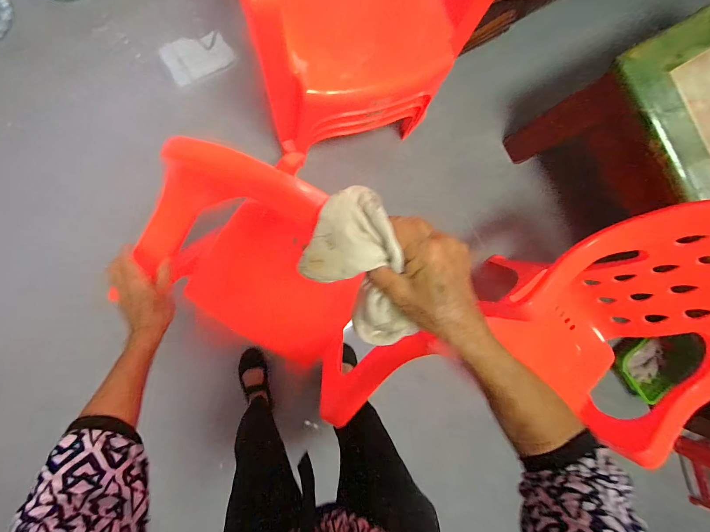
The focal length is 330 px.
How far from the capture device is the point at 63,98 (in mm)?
1200

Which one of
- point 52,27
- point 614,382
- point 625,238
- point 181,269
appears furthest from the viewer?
point 614,382

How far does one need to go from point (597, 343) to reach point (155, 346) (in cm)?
108.7

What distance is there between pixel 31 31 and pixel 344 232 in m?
1.53

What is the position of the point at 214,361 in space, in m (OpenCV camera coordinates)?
(-0.396, 0.270, 0.910)

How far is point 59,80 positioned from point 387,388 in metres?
1.60

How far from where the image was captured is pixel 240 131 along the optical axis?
1166 mm

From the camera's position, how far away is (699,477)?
143.5 cm

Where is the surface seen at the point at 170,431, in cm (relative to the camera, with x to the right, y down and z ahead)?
(-47.3, 42.5, 82.5)

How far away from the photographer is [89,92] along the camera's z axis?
47.78 inches

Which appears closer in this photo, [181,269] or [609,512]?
[609,512]

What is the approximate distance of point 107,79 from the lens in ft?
3.97

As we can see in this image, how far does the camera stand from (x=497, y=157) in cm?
124.5

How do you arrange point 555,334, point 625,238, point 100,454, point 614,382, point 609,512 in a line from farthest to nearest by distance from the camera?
point 614,382 > point 555,334 > point 625,238 > point 100,454 > point 609,512

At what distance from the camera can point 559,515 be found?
0.797 feet

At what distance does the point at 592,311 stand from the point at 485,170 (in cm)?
62.4

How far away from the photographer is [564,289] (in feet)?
2.96

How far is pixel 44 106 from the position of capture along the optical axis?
3.902 feet

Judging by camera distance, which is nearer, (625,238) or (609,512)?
(609,512)

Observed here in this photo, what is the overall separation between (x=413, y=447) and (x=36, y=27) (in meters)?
1.82

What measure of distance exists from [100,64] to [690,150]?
183.2 cm

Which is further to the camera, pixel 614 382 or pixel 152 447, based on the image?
pixel 614 382

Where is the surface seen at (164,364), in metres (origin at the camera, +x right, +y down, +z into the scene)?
(-0.496, 0.255, 0.837)
